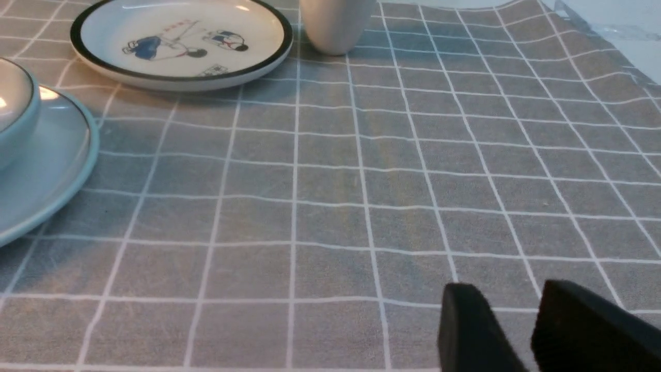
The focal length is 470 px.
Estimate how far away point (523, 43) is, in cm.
54.4
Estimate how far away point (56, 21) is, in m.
0.457
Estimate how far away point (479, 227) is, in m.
0.320
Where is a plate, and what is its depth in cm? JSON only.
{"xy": [184, 45], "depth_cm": 44.2}
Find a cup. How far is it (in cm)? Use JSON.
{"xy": [336, 18], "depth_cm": 43.7}
